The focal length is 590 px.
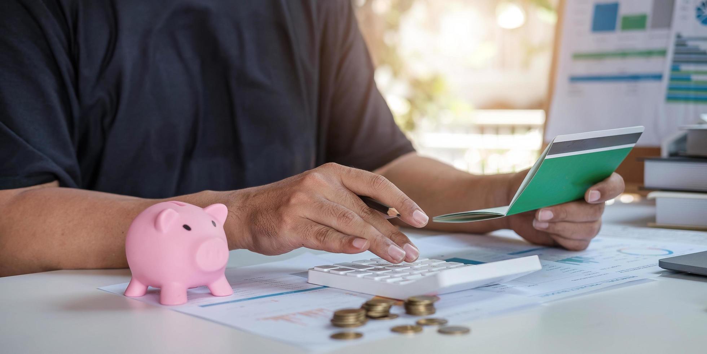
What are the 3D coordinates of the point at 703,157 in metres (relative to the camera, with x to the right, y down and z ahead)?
(0.67, -0.04, 1.14)

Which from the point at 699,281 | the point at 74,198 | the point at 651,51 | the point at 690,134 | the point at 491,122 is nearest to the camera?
the point at 699,281

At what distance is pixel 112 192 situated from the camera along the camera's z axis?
1.06 meters

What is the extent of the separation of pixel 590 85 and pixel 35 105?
4.61 ft

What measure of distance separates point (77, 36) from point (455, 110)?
163 inches

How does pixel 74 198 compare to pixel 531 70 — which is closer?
pixel 74 198

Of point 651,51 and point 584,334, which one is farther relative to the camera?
point 651,51

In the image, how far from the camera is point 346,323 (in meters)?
0.46

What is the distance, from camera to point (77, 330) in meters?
0.48

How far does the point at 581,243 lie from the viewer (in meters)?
0.85

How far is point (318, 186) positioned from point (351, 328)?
0.79ft

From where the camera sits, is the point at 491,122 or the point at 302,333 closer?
the point at 302,333

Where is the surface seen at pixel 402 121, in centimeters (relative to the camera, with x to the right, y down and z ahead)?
(39, -44, 474)

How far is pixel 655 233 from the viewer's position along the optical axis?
3.34 ft

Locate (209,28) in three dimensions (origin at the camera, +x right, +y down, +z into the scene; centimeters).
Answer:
(-28, -29, 116)

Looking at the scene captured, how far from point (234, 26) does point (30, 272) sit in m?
0.63

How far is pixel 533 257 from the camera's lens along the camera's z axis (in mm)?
601

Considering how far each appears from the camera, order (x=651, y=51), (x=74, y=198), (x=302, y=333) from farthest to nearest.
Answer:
(x=651, y=51) → (x=74, y=198) → (x=302, y=333)

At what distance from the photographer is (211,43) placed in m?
1.17

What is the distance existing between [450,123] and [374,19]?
1.08 metres

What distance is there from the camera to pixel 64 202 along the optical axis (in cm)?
78

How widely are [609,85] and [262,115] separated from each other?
1.00 metres

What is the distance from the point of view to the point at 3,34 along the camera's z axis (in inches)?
33.2
